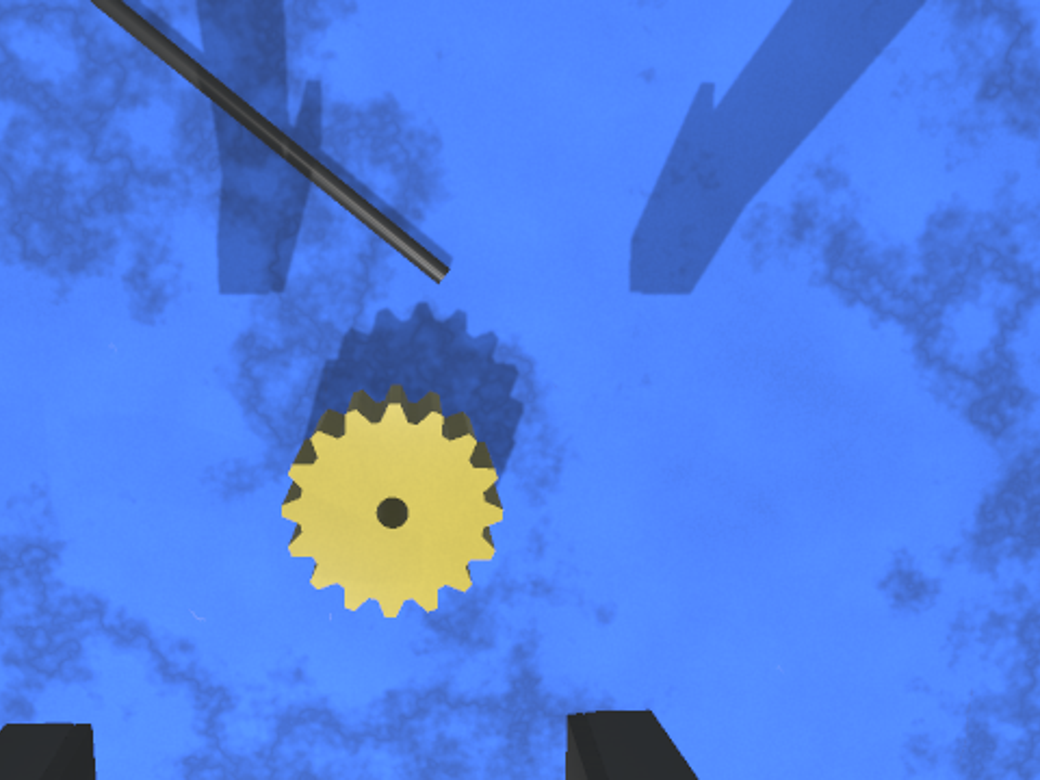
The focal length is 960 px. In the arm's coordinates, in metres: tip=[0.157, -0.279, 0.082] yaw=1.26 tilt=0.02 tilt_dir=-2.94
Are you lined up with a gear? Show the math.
Gear: pixel (391, 534)
Going straight down, the gripper lands at: (356, 591)
Gap right in the image ≈ 0.007 m
Gap up in the image ≈ 0.012 m
Image right, in the arm's axes = (cos(yaw), sin(yaw)) = (cos(1.26), sin(1.26)) = (0.306, 0.952)
Image up, in the arm's axes = (-sin(yaw), cos(yaw)) = (-0.952, 0.306)
Move = gap right × image right + gap up × image up = 0.007 × (0.306, 0.952) + 0.012 × (-0.952, 0.306) = (-0.009, 0.010) m
Target = tip + move = (0.157, -0.279) + (-0.009, 0.010) = (0.148, -0.269) m
Distance to move = √((-0.009)² + 0.010²) = 0.013 m
Lined up (within 0.02 m)? 0.013 < 0.02, so yes
